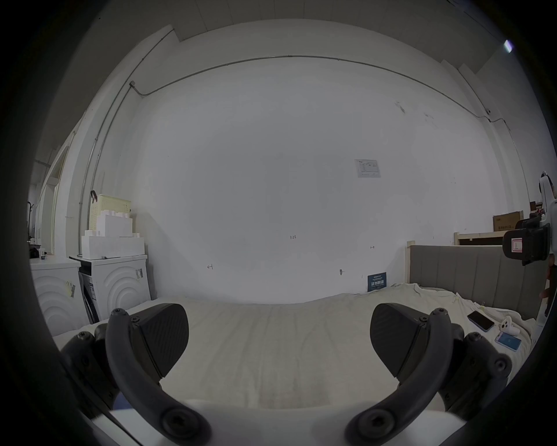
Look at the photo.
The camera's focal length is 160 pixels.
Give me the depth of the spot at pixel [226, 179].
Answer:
1.22 m.
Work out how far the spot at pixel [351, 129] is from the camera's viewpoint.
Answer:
Its depth is about 1.21 m.
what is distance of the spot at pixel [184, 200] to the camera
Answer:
1.23 m, roughly.
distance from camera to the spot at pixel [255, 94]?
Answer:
1.29 m.
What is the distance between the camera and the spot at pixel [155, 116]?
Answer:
Maybe 1.37 m.
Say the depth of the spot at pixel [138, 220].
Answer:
1.24 m, roughly.
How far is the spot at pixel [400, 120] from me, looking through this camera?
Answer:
Somewhere near 1.21 m.
